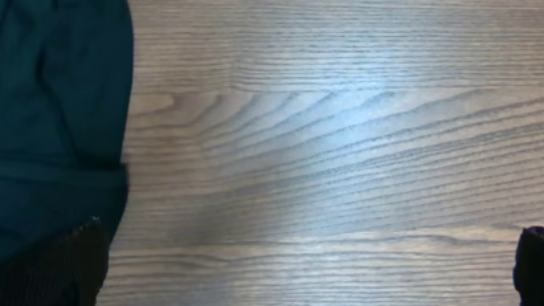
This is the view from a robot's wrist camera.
(1) Which way should I jog the tool to line it up with the black garment at (11, 29), left or right?
Solution: Pretty sure it's left.
